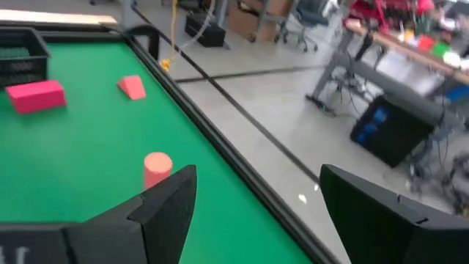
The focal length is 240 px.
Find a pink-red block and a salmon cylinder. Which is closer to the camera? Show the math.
Pink-red block: pixel (35, 95), depth ≈ 34.2 cm
Salmon cylinder: pixel (157, 169), depth ≈ 26.2 cm
Comparison: 26.2 < 34.2
Closer: salmon cylinder
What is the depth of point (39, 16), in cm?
56.3
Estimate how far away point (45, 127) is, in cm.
33.5
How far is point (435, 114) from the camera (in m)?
1.892
